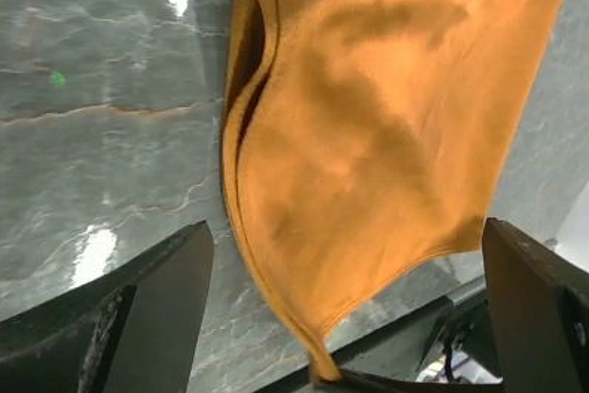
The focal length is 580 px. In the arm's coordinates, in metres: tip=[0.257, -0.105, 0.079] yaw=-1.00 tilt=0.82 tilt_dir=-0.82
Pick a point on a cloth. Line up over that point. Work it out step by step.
Cloth: pixel (384, 58)
Spot straight below the gripper: (178, 108)
Offset right in the picture ~ 0.086 m
Offset up in the picture ~ -0.017 m (measured in the arm's xy plane; from this camera angle, the point appears above the landing spot)
Picture right, in the arm's axes = (cos(yaw), sin(yaw)) = (cos(-1.00), sin(-1.00)) = (0.540, -0.841)
Picture up, in the arm's axes = (-sin(yaw), cos(yaw)) = (0.841, 0.540)
Move = offset right * picture right + offset up * picture up = 0.086 * (0.540, -0.841) + (-0.017) * (0.841, 0.540) = (0.032, -0.082) m
Goal = tip + move = (0.257, -0.105) + (0.032, -0.082) = (0.289, -0.187) m
Length of the move = sqrt(0.032**2 + (-0.082)**2) = 0.088 m
Lined up before the move (within 0.02 m)? 0.088 >= 0.02, so no
